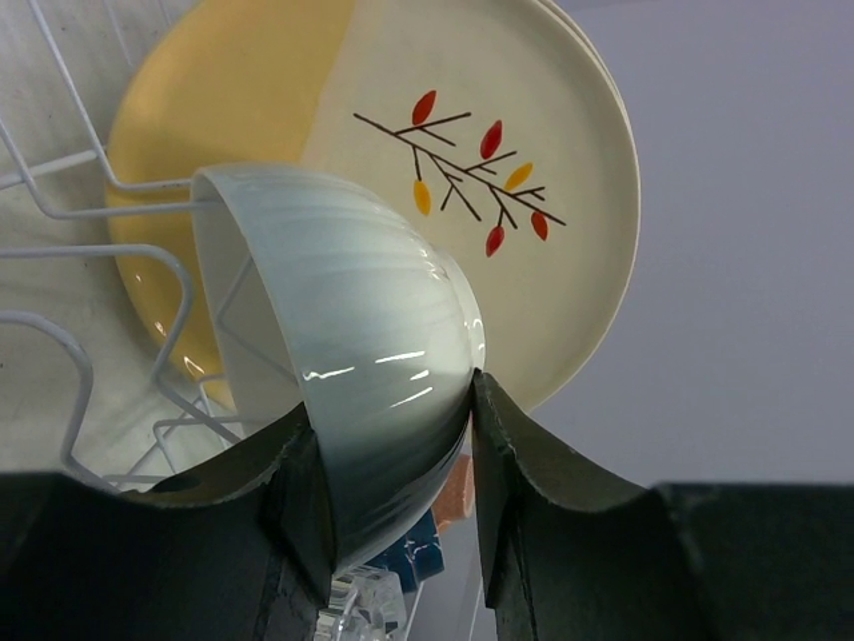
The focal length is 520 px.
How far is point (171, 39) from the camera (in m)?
0.16
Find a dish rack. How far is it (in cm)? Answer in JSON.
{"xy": [84, 373], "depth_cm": 19.2}
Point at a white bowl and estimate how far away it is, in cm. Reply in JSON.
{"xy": [351, 319], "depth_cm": 11.0}
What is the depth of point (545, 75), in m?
0.18
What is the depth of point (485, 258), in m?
0.21
